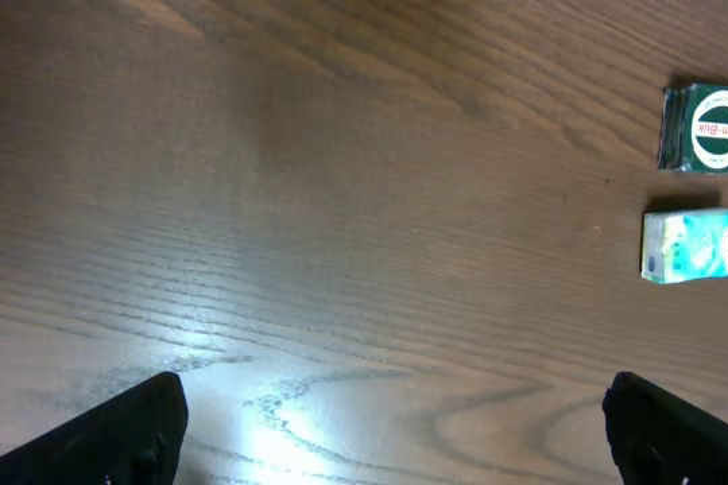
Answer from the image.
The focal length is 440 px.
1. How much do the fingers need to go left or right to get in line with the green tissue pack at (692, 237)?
Right by 0.227m
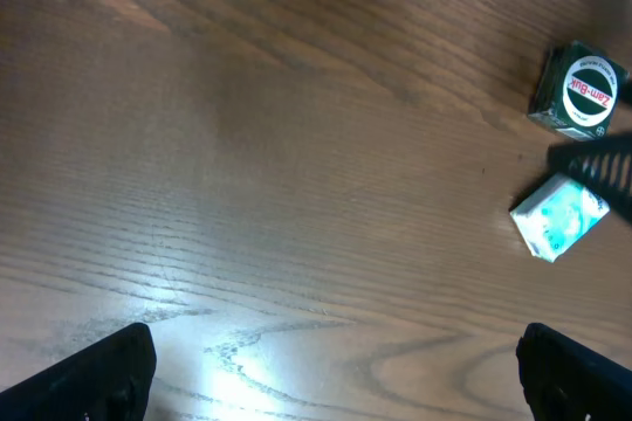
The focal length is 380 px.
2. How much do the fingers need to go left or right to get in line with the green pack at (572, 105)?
Right by 0.196m
